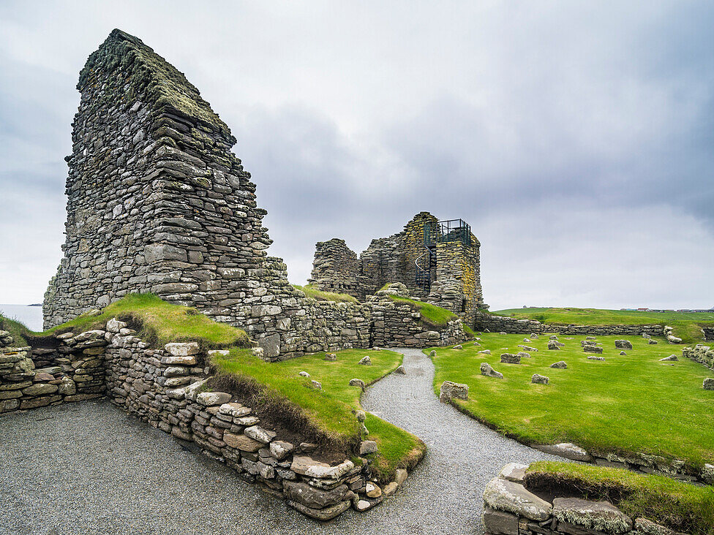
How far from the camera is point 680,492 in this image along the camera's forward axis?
11.9 ft

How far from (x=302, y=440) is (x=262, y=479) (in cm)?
84

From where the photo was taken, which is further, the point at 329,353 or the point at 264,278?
the point at 329,353

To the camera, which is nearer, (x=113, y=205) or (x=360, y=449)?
(x=360, y=449)

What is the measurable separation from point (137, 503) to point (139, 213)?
27.5 feet

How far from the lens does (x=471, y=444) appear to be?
657 centimetres

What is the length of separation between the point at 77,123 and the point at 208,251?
9.62m

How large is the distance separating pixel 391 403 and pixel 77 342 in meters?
8.17

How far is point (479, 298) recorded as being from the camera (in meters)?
29.5

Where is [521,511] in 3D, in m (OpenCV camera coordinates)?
(1.95, 2.91, 3.85)

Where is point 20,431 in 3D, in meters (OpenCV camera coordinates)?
(-6.52, 3.19, 6.25)

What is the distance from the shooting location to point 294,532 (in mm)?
4040

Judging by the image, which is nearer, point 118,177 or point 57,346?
point 57,346

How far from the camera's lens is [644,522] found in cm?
341

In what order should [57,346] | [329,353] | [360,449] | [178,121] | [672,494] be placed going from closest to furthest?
[672,494] < [360,449] < [57,346] < [178,121] < [329,353]

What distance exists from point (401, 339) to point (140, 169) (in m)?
14.3

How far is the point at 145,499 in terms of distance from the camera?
456 centimetres

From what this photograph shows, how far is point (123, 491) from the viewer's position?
4703 millimetres

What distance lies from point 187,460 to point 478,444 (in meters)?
5.47

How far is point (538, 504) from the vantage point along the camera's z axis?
3.87m

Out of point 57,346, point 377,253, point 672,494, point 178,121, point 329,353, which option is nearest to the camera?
point 672,494

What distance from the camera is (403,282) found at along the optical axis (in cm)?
2915

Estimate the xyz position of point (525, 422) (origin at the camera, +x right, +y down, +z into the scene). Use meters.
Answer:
(3.67, 3.40, 7.06)
